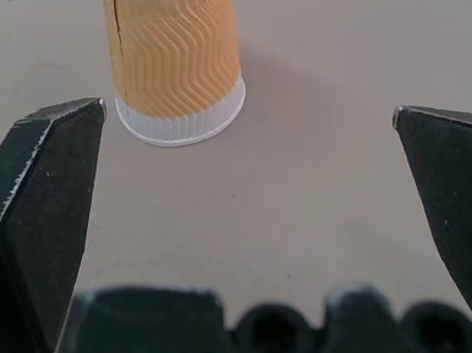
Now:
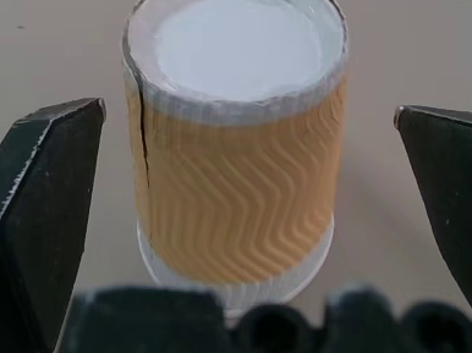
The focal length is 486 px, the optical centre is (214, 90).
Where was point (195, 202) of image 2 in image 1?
[149, 52]
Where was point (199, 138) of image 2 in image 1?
[147, 8]
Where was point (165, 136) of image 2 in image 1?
[128, 12]
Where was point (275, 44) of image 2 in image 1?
out of view
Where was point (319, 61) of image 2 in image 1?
out of view
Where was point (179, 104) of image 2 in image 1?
out of view
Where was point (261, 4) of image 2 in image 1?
out of view
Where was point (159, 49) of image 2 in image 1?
out of view
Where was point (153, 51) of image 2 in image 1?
out of view
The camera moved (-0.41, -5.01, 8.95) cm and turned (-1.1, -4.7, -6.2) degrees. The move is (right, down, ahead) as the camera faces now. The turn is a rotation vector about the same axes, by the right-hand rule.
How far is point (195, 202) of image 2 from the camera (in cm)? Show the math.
In image 1: (149, 52)
Lens distortion: small
With the camera's turn undone = (149, 52) rotated by (1.1, 4.7, 6.2) degrees = (194, 38)
Parallax in y = 38 - 202 = -164 px
Pixels from centre = 38 - 90 = -52 px
Depth = (focal length * move down - pixels from centre * move ahead) / parallax = (486 * (-5.01) - (-52) * 8.95) / (-164) = (-2434.86 - (-465.4)) / (-164) = -1969.46 / (-164) = 12.0 cm
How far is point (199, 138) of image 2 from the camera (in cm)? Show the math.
In image 1: (147, 8)
Lens distortion: small
With the camera's turn undone = (147, 8) rotated by (1.1, 4.7, 6.2) degrees = (197, -6)
Parallax in y = -6 - 138 = -144 px
Pixels from centre = -6 - 90 = -96 px
Depth = (focal length * move down - pixels from centre * move ahead) / parallax = (486 * (-5.01) - (-96) * 8.95) / (-144) = (-2434.86 - (-859.2)) / (-144) = -1575.66 / (-144) = 10.9 cm
